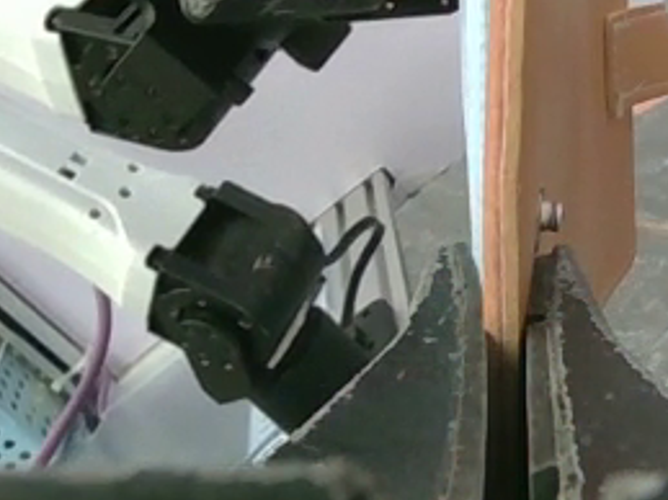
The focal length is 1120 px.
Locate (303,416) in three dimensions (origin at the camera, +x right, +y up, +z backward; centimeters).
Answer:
(-1.4, -8.8, -62.0)

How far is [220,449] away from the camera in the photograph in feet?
2.483

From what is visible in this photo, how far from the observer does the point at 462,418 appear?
0.294ft

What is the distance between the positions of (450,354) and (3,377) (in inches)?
34.22

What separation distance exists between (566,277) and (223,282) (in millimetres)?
447

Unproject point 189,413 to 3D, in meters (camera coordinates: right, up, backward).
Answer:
(-0.097, -0.114, -0.833)

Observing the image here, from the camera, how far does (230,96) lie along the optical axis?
466mm

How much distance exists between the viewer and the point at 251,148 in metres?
0.915

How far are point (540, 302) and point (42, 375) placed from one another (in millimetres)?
892

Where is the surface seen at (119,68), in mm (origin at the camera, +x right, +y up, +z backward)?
(-82, 72, -453)

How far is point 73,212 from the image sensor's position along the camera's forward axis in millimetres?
576

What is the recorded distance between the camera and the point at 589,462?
7.8cm

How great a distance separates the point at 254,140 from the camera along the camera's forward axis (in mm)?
912

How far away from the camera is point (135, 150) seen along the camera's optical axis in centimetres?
61.9

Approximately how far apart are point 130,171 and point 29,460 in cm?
40.9

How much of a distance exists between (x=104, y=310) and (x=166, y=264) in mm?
373

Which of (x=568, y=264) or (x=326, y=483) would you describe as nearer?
(x=326, y=483)

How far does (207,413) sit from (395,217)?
0.190 m

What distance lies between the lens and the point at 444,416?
8.9 cm
